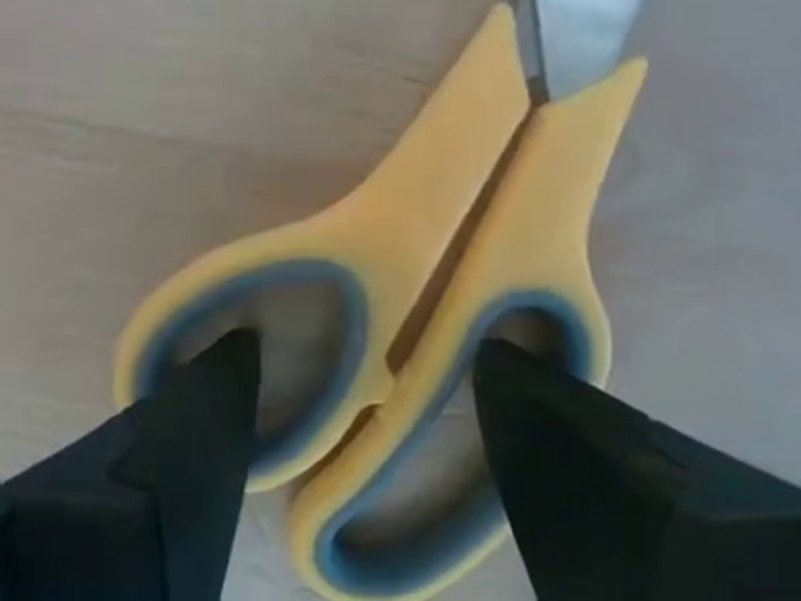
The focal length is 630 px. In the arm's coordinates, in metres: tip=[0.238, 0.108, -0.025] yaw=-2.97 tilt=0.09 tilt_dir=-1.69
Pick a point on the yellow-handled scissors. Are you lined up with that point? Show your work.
Yellow-handled scissors: at (507, 138)
Where the gripper would land: (370, 360)
Error right in the picture ≈ 0.017 m
Error up in the picture ≈ 0.039 m
Picture right, in the arm's axes = (cos(yaw), sin(yaw)) = (cos(-2.97), sin(-2.97)) = (-0.985, -0.171)
Picture up, in the arm's axes = (-sin(yaw), cos(yaw)) = (0.171, -0.985)
Move = error right × picture right + error up × picture up = 0.017 × (-0.985, -0.171) + 0.039 × (0.171, -0.985) = (-0.010, -0.041) m
New position = tip + move = (0.238, 0.108) + (-0.010, -0.041) = (0.228, 0.067) m
Length of the move = √((-0.010)² + (-0.041)²) = 0.042 m
Lined up (within 0.02 m)? 0.042 ≥ 0.02, so no
